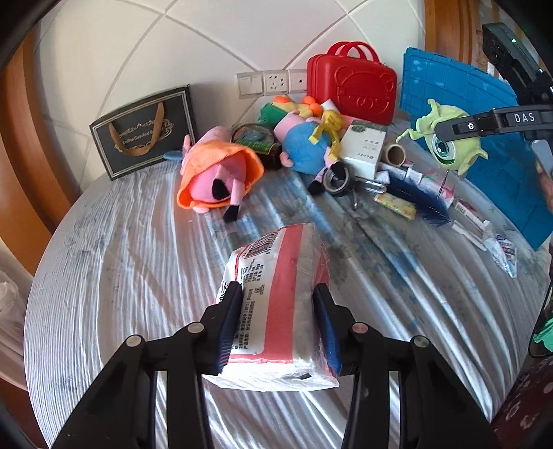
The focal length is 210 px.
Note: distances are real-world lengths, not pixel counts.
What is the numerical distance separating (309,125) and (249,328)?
349mm

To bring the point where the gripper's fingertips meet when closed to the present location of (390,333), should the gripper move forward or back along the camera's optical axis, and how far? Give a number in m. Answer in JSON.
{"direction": "forward", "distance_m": 0.050}

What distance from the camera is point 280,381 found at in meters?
0.092

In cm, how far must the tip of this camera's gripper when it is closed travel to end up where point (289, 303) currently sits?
3.0

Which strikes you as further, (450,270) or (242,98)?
(242,98)

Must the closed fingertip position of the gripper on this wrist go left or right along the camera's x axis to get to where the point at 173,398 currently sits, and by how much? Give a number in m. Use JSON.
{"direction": "left", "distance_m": 0.029}

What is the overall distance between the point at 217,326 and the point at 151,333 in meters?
0.178

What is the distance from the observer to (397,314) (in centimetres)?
19.3

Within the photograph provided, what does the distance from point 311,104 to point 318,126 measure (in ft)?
0.752

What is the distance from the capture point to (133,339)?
62 millimetres

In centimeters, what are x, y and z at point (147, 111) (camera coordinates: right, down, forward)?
(-30.0, -28.8, 37.0)

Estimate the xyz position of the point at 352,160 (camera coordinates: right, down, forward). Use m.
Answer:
(0.123, -0.118, 0.313)

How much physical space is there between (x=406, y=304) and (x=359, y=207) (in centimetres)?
16.8

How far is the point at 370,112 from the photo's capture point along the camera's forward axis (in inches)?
21.39

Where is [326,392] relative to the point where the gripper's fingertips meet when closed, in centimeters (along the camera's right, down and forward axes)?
(4.6, 10.8, 1.8)

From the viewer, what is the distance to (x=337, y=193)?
0.321 m

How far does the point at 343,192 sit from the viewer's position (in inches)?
12.48

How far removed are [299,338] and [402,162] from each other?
1.324 ft

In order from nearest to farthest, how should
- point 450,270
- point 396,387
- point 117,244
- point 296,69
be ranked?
point 396,387, point 450,270, point 117,244, point 296,69

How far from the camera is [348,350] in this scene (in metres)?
0.069

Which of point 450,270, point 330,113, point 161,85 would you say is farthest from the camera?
point 161,85

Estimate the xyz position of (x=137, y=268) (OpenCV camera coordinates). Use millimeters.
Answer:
(-195, 48, 252)

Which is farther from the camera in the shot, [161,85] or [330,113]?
[161,85]

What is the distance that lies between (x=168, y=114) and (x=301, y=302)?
0.510m

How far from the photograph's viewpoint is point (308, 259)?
0.425 ft

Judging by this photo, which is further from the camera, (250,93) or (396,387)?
(250,93)

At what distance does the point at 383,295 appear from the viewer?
212 millimetres
